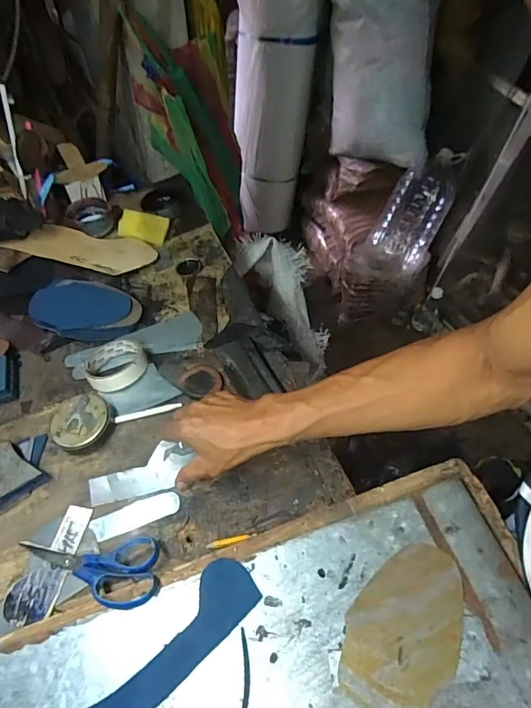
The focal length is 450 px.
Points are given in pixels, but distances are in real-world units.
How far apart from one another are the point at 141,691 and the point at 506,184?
160.9 centimetres

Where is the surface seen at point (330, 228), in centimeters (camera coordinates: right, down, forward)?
(25.9, -50.2, 186.7)

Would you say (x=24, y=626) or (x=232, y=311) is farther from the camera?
(x=232, y=311)

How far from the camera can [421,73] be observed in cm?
148.2

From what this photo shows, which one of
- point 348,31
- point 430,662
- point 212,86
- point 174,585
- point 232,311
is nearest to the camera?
point 430,662

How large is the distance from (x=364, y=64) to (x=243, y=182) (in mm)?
628

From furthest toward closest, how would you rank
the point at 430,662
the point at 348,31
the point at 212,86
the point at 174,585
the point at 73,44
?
the point at 348,31 > the point at 73,44 > the point at 212,86 > the point at 174,585 > the point at 430,662

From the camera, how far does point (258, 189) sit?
1.968m

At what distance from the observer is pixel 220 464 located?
460mm

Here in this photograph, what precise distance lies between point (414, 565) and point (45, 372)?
21.50 inches

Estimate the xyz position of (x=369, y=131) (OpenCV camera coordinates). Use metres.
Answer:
(0.352, -0.756, 1.597)

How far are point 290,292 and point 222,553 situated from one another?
0.612 meters

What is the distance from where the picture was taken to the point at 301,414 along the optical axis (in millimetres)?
436

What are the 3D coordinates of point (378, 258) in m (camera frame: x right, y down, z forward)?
(0.396, -0.332, 1.624)

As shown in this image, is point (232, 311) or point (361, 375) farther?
point (232, 311)

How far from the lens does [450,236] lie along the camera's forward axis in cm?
162.9

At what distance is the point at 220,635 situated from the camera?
0.405 meters

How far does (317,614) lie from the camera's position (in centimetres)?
40.5

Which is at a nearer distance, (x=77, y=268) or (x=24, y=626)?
(x=24, y=626)

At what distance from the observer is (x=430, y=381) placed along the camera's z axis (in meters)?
0.406

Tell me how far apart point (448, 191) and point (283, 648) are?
152.6cm

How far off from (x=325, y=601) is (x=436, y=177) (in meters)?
1.488

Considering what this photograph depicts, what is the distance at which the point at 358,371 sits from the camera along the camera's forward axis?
44.0 cm
